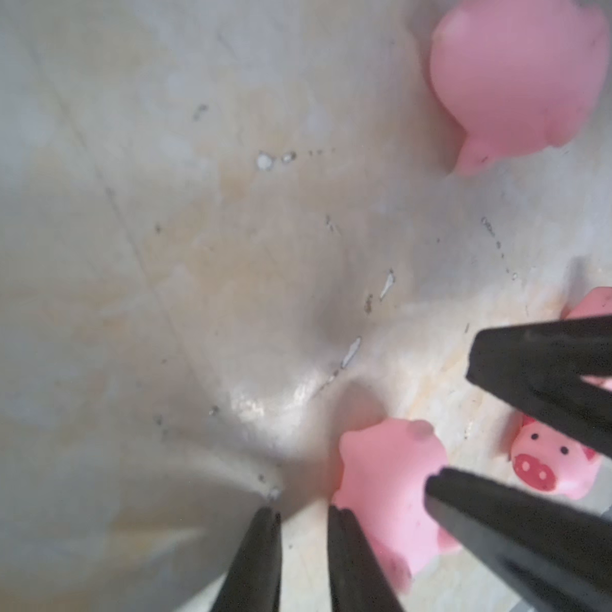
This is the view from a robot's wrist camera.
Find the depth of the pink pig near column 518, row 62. In this image, the depth of the pink pig near column 518, row 62 is roughly 8 cm.
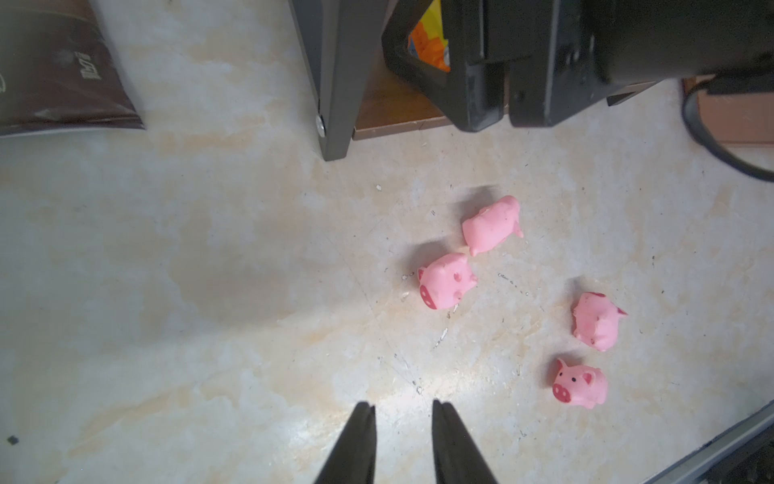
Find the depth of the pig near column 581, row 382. In this image, the depth of the pig near column 581, row 382 is roughly 21 cm.
